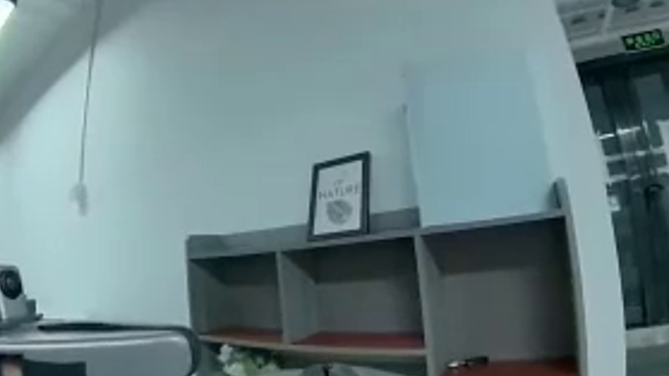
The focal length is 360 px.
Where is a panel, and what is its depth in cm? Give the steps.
Position in the image: (478, 137)
Edges: (408, 147), (544, 127)
Size in pixels = sqrt((544 - 408)^2 + (147 - 127)^2) = 137 px
Real size: about 25.4 cm
Distance = focal length * real size / size in pixels = 360 * 25.4 / 137 = 66.7 cm
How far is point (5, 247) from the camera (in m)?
2.213
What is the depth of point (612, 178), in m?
2.771
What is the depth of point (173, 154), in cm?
120.2
